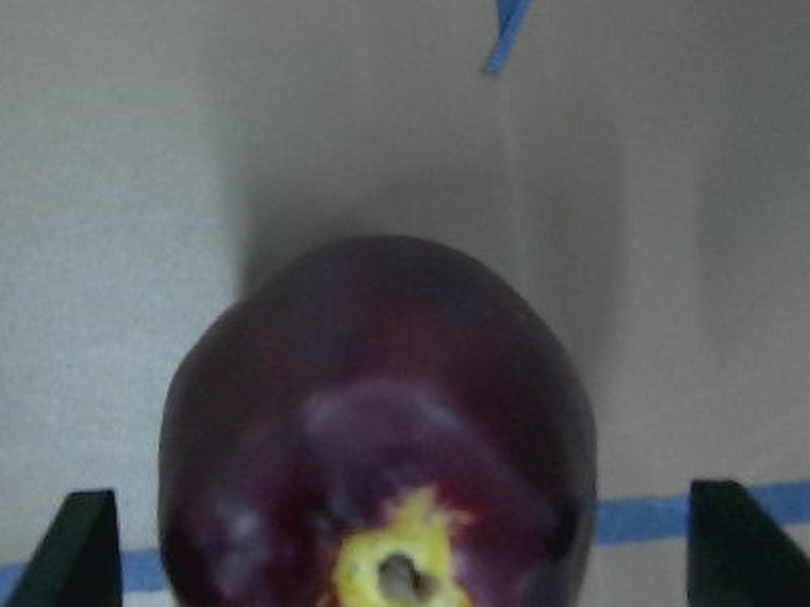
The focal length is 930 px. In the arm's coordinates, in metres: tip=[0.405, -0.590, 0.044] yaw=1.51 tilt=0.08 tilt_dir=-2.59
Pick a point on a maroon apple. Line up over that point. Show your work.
Maroon apple: at (378, 441)
Going straight down, the gripper lands at: (396, 505)
Error right in the picture ≈ -0.003 m
Error up in the picture ≈ 0.021 m
Picture right, in the arm's axes = (cos(yaw), sin(yaw)) = (cos(1.51), sin(1.51)) = (0.061, 0.998)
Picture up, in the arm's axes = (-sin(yaw), cos(yaw)) = (-0.998, 0.061)
Move = error right × picture right + error up × picture up = -0.003 × (0.061, 0.998) + 0.021 × (-0.998, 0.061) = (-0.021, -0.002) m
Target = tip + move = (0.405, -0.590) + (-0.021, -0.002) = (0.384, -0.592) m
Distance to move = √((-0.021)² + (-0.002)²) = 0.021 m
Already lined up (within 0.02 m)? 0.021 ≥ 0.02, so no
